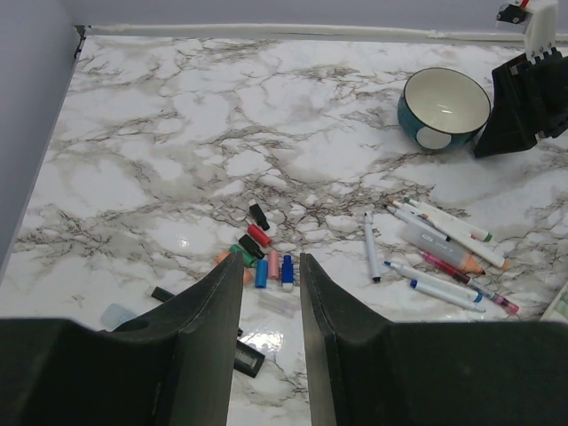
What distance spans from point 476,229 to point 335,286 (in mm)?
379

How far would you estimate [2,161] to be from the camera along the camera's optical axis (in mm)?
423

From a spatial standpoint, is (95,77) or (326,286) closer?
(326,286)

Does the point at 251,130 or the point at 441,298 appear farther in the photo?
the point at 251,130

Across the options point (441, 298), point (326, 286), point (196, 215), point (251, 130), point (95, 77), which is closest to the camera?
point (326, 286)

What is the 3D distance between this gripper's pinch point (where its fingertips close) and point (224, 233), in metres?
0.273

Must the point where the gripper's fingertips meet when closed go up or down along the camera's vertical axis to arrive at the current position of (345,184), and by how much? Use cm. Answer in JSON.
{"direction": "up", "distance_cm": 6.2}

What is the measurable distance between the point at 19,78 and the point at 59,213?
203 mm

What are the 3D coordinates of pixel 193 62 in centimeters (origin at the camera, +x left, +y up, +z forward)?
(14.6, 24.2, 54.1)

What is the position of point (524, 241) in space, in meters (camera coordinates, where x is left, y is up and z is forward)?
(-0.294, -0.030, 0.426)

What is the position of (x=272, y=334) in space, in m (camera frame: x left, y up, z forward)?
(0.014, -0.123, 0.366)

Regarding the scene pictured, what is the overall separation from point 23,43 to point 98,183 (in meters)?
0.230

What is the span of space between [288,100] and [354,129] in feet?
0.347

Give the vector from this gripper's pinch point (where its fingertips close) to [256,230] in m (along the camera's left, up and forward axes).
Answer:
(0.028, 0.004, 0.257)

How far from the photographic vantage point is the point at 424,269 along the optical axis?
0.405m

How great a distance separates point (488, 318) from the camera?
38.3 centimetres

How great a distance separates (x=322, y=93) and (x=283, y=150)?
122mm

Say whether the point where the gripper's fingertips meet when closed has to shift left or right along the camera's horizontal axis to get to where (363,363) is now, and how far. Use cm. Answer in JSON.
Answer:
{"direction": "right", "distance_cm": 1.6}

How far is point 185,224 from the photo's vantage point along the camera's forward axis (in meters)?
0.417

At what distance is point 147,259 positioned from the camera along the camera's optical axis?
15.59 inches

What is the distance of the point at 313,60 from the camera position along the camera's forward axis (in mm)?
554

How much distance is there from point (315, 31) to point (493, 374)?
65.1 centimetres

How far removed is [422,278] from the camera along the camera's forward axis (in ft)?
1.285

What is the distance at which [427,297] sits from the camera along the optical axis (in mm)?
390

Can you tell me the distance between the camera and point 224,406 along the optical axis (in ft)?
0.350

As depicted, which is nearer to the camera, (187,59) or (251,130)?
(251,130)

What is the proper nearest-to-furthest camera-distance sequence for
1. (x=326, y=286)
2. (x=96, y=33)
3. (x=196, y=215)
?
1. (x=326, y=286)
2. (x=196, y=215)
3. (x=96, y=33)
